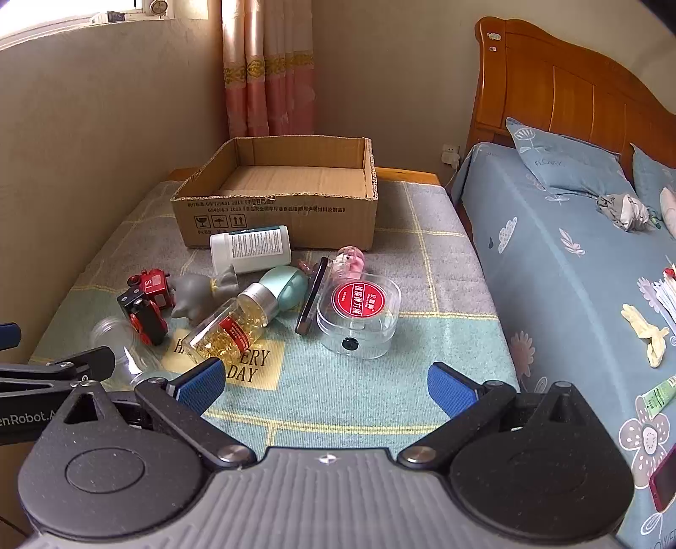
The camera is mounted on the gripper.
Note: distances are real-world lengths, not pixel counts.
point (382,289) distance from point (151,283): 25 cm
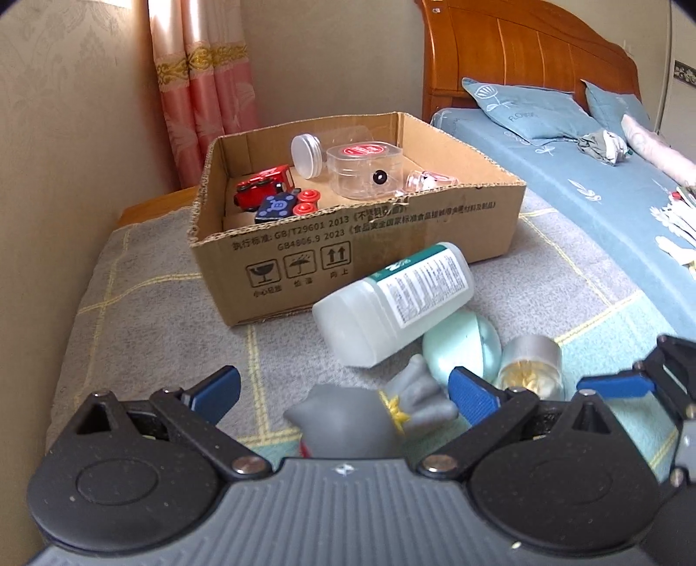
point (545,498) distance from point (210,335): 22 cm
